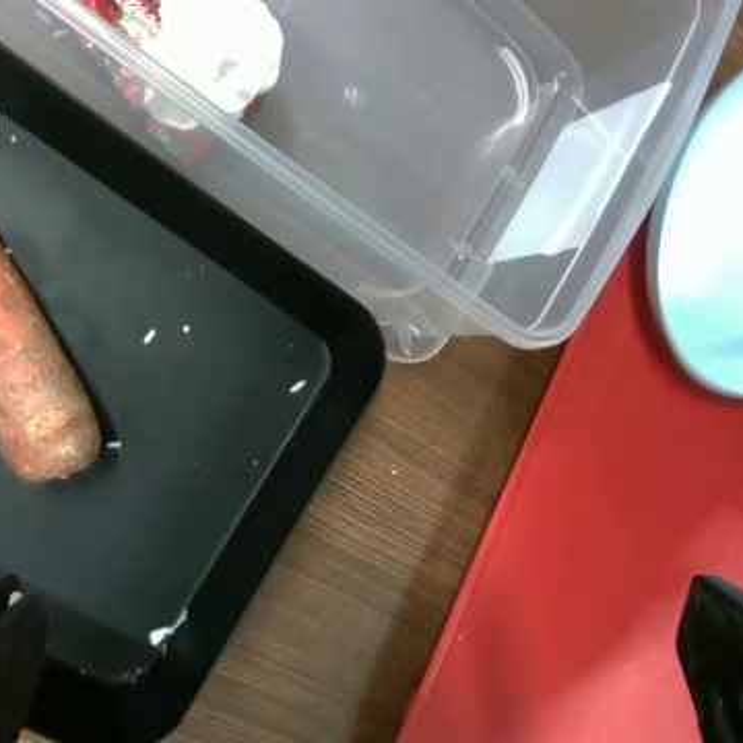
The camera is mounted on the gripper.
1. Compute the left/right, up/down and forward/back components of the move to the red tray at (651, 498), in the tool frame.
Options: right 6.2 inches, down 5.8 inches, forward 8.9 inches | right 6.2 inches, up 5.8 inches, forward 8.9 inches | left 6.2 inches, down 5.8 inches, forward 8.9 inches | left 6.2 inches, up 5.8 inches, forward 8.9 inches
right 6.2 inches, down 5.8 inches, forward 8.9 inches
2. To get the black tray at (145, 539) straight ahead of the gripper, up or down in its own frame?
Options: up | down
down
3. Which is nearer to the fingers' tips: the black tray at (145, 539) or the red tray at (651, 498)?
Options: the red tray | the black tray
the black tray
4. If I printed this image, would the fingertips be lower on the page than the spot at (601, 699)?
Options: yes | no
no
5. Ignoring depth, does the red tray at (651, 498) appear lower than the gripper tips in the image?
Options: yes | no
no
